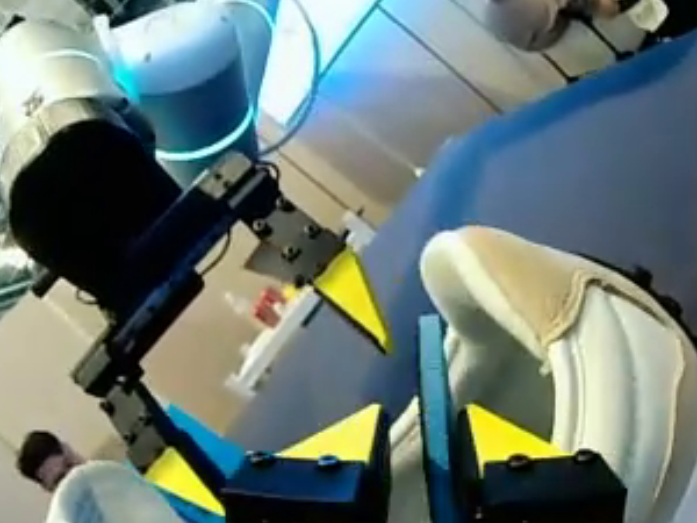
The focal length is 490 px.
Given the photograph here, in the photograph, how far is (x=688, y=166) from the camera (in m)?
0.23

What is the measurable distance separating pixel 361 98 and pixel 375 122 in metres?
0.12

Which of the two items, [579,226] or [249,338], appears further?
[249,338]

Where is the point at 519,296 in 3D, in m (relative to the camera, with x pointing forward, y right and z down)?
(0.107, 0.039, 0.008)

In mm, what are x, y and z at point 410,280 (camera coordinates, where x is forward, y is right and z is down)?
(582, 73, 22)

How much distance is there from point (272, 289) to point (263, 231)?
6.053 ft

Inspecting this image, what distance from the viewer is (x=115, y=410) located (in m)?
0.20

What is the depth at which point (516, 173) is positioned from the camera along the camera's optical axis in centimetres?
49.8

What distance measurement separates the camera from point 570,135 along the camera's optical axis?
43.2 centimetres

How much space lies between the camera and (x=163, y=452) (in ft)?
0.58

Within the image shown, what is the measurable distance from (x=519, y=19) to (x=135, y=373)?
179.8 cm

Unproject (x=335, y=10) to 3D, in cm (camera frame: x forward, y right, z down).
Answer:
(165.7, -7.2, -92.2)

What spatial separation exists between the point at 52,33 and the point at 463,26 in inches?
80.56

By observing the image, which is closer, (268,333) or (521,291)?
(521,291)

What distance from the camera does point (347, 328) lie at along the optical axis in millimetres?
691

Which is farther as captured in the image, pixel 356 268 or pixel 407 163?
pixel 407 163

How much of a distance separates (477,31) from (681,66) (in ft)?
6.24

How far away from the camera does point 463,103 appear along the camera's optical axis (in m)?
2.10

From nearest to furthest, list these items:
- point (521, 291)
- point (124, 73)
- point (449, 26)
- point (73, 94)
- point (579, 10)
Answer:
point (521, 291), point (73, 94), point (124, 73), point (579, 10), point (449, 26)

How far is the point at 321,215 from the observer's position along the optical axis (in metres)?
2.32

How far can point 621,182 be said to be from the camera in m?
0.29

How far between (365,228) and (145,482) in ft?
5.42

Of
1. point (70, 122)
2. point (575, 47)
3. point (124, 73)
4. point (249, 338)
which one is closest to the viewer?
point (70, 122)
